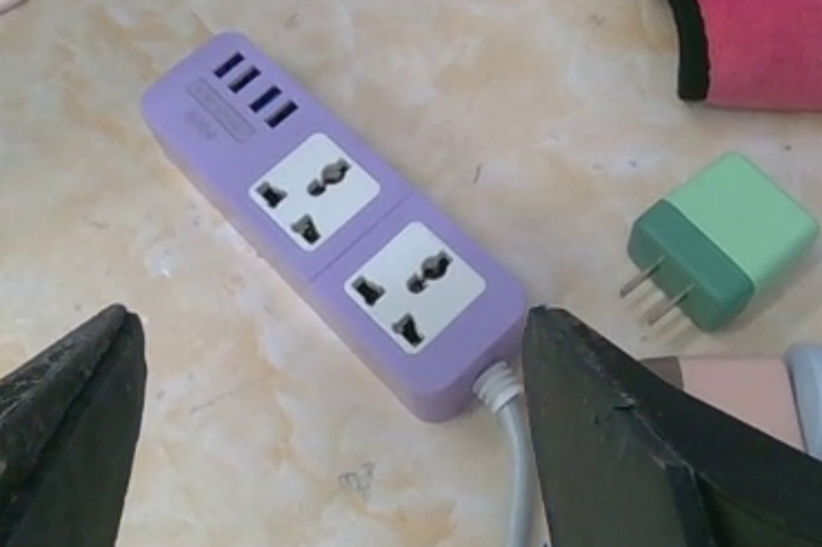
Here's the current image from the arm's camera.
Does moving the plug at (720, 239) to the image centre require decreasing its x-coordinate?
yes
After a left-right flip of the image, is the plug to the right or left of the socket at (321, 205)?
left
